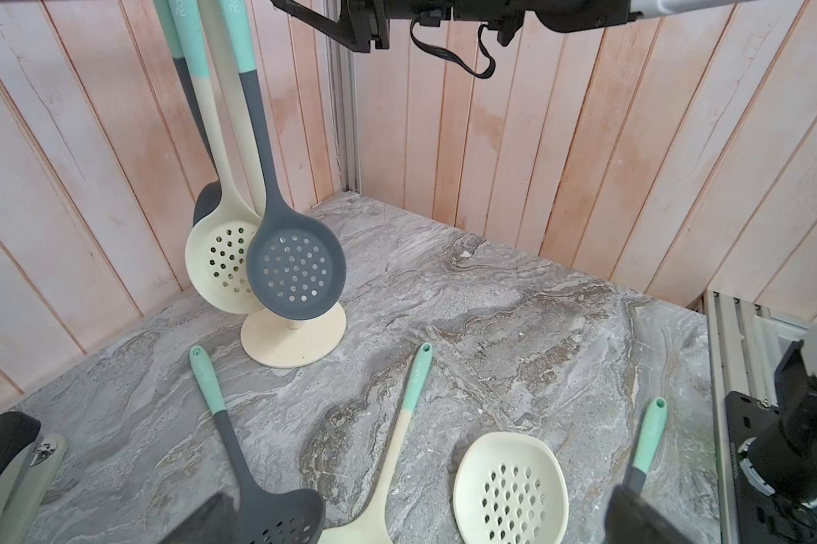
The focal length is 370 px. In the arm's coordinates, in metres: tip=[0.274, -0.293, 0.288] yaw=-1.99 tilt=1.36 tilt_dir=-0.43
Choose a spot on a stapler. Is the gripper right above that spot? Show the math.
Stapler: at (14, 463)
Going straight down, the gripper lands: below the image
Error right in the image ≈ -0.355 m
Error up in the image ≈ 0.125 m
Image right, in the arm's axes = (cos(yaw), sin(yaw)) = (cos(-1.99), sin(-1.99)) = (-0.407, -0.913)
Image up, in the arm's axes = (-sin(yaw), cos(yaw)) = (0.913, -0.407)
Move = error right × image right + error up × image up = -0.355 × (-0.407, -0.913) + 0.125 × (0.913, -0.407) = (0.259, 0.273) m
New position = tip + move = (0.274, -0.293) + (0.259, 0.273) = (0.533, -0.020) m
Distance to move = √(0.259² + 0.273²) = 0.376 m
Lined up (within 0.02 m)? 0.376 ≥ 0.02, so no
